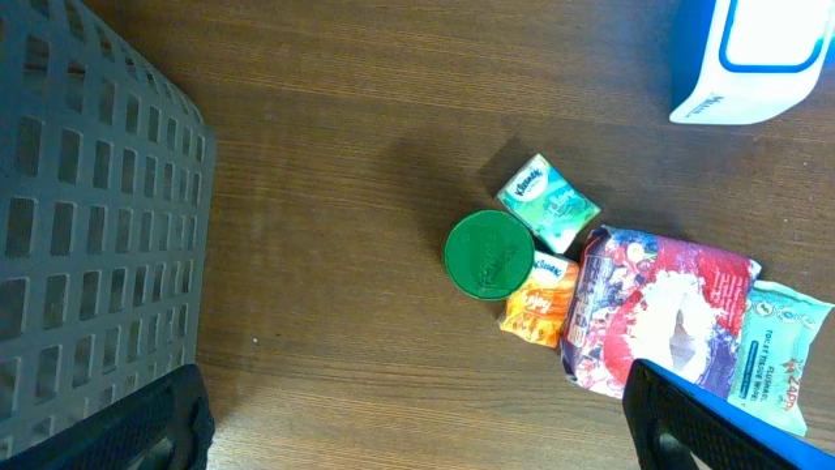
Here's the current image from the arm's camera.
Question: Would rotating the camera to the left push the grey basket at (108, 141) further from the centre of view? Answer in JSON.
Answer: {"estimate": "no"}

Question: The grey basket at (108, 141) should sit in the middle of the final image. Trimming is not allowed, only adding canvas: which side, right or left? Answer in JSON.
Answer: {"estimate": "left"}

